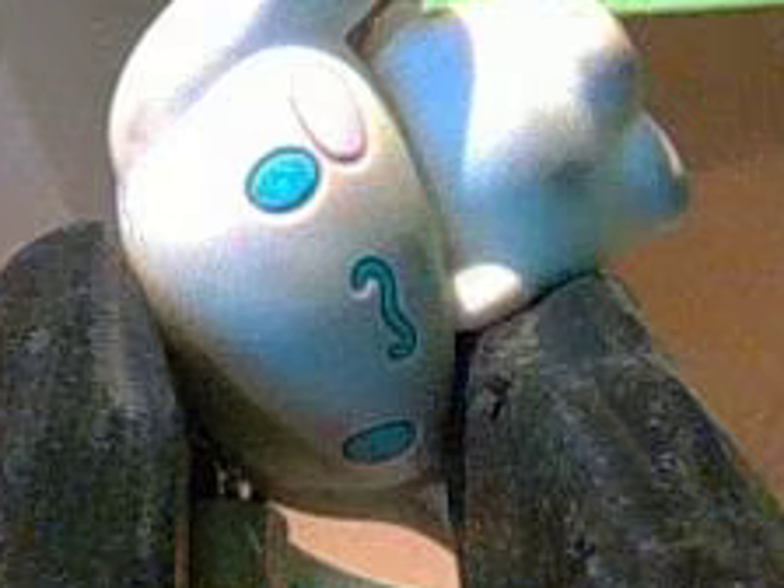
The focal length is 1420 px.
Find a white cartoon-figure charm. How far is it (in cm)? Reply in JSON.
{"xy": [330, 215], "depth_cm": 8.3}
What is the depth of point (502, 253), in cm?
8.6
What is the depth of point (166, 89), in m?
0.089
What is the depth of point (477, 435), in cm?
8.5
